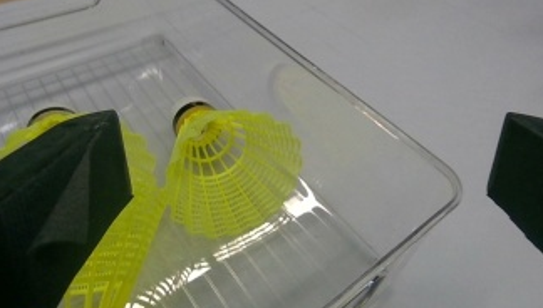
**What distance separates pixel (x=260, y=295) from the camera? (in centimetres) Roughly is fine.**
16 cm

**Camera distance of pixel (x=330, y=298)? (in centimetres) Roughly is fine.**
16 cm

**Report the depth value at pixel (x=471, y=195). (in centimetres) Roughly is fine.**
20 cm

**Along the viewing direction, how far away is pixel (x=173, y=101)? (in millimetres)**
247 mm

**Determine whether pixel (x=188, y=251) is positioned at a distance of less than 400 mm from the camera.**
yep

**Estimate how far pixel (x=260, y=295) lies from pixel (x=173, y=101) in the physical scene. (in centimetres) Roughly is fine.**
14 cm

